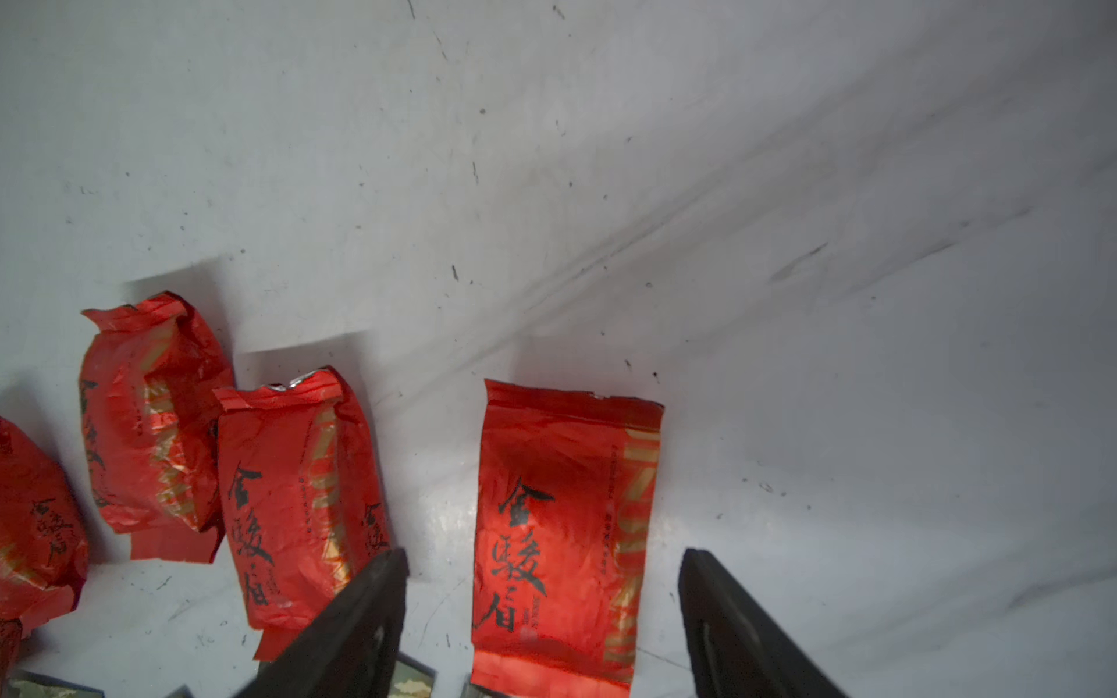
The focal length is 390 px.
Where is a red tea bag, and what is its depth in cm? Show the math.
Pixel: (568, 447)
Opposite edges: (476, 536), (644, 551)
Apparent span = sqrt((644 - 476)**2 + (551 - 536)**2) = 169 px
True span ~ 4.9 cm
Depth = focal length * true span / apparent span = 390 * 4.9 / 169 = 11.3 cm
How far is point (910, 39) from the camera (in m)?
0.102
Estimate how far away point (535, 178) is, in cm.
12.7
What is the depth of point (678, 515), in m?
0.127
